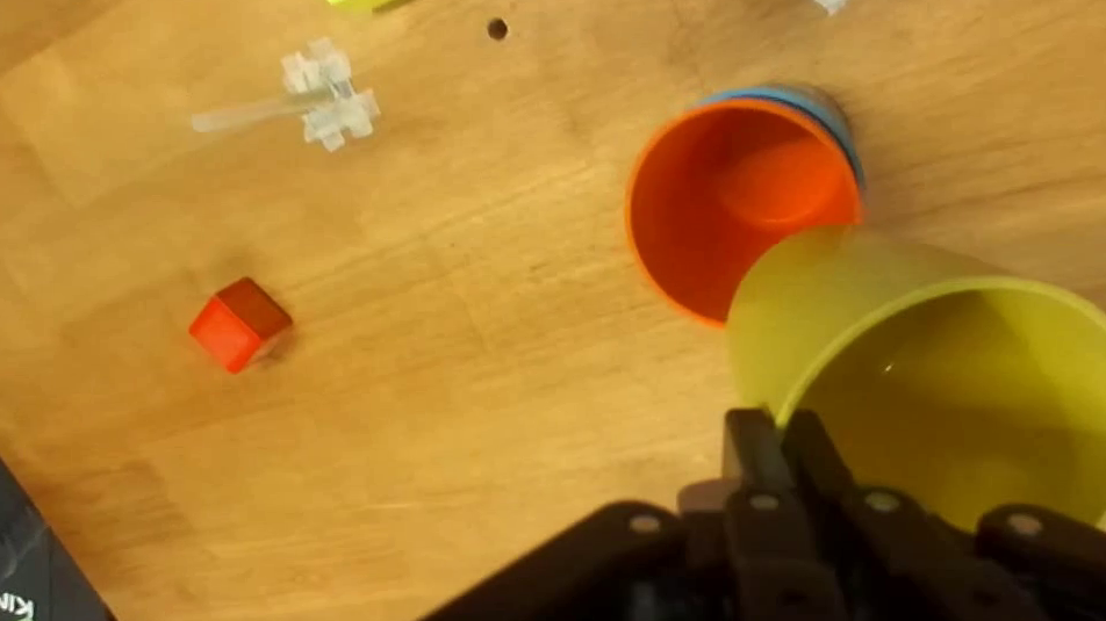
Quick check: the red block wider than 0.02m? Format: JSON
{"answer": true}
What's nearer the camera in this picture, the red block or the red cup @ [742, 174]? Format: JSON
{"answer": "red cup"}
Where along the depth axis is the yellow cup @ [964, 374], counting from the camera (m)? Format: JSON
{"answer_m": 0.216}
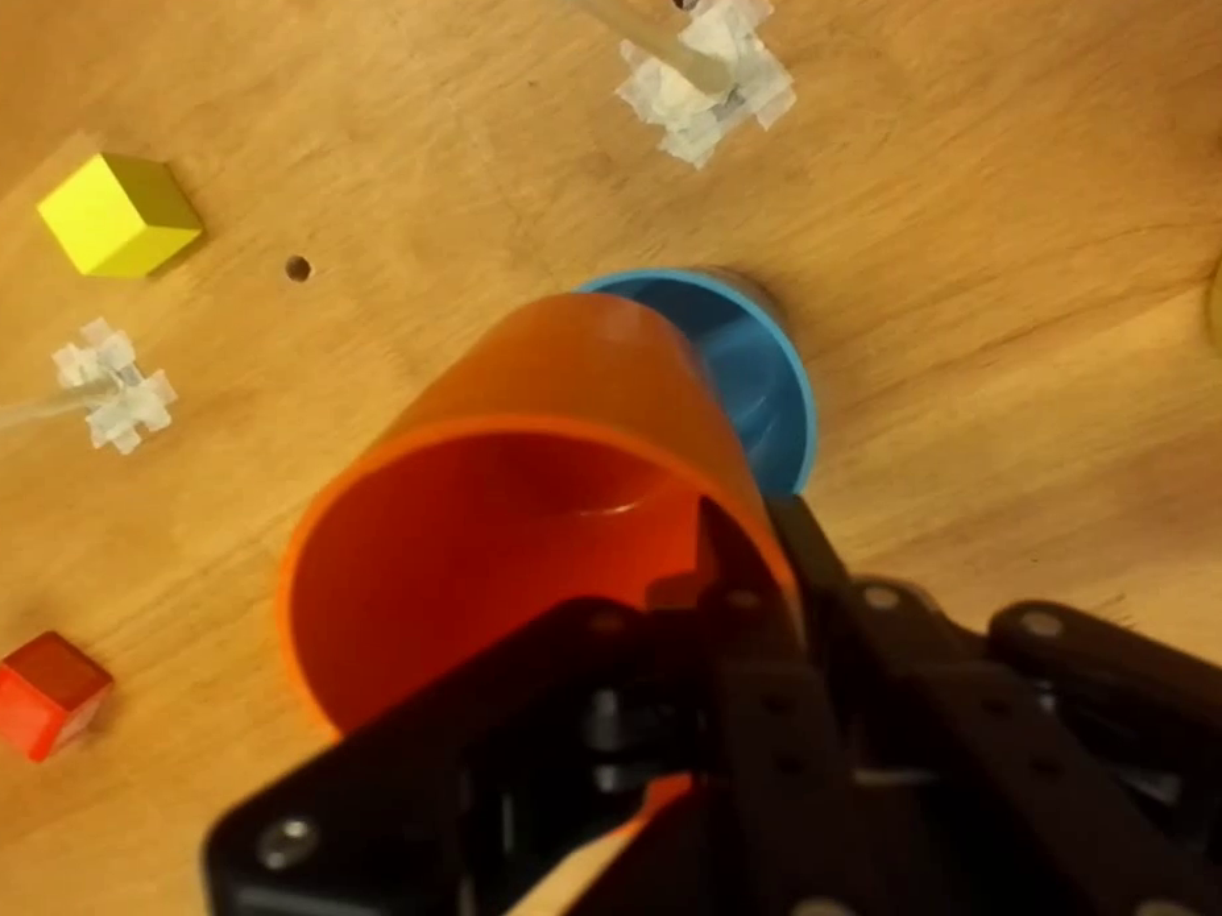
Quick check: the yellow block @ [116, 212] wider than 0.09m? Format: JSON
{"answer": false}
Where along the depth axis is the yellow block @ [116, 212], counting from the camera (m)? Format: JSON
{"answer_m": 0.322}
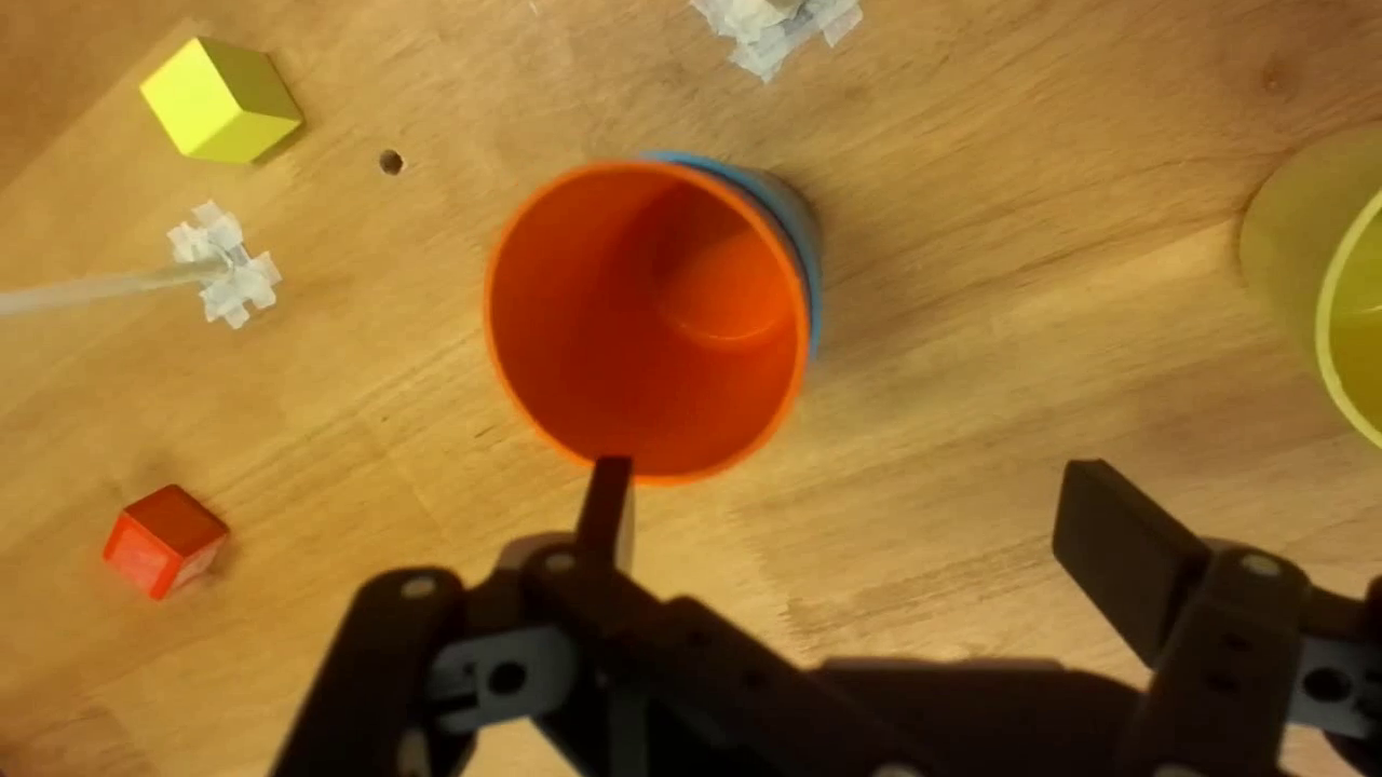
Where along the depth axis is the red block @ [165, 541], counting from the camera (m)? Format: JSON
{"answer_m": 0.370}
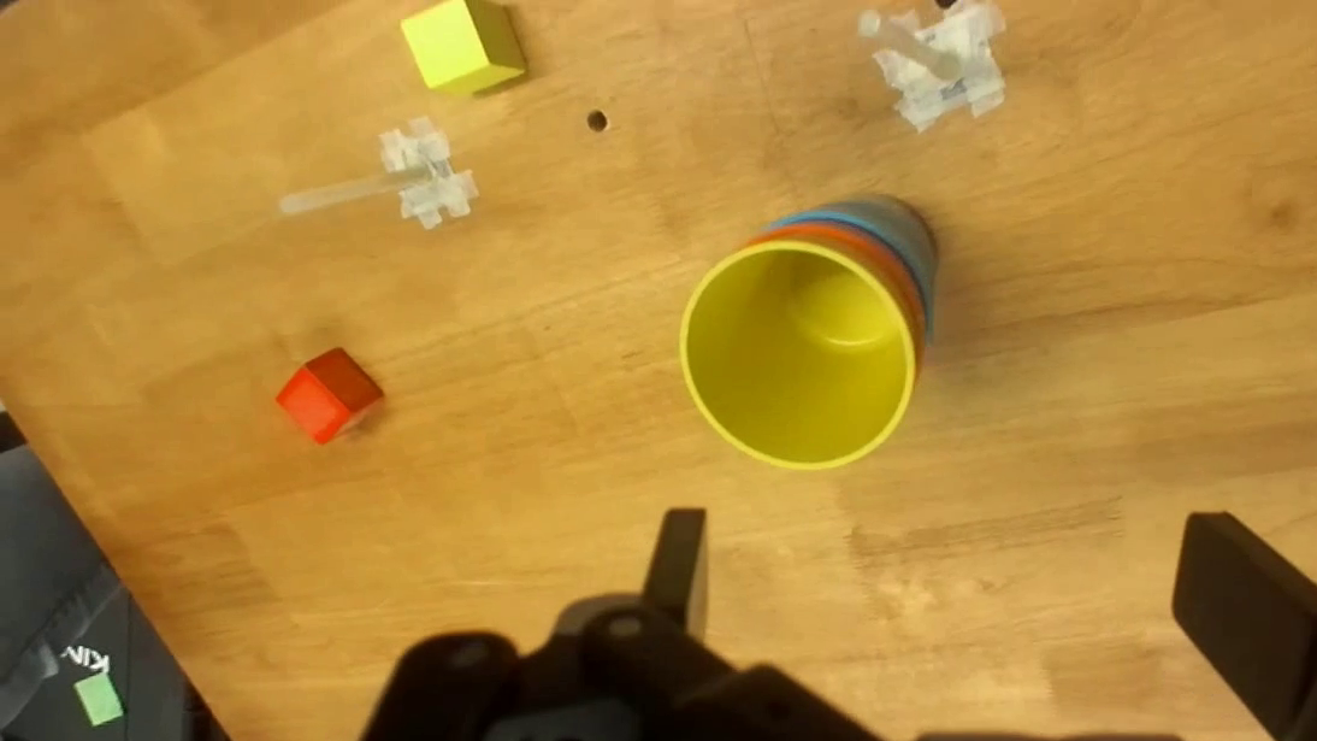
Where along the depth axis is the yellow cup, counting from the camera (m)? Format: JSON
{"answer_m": 0.363}
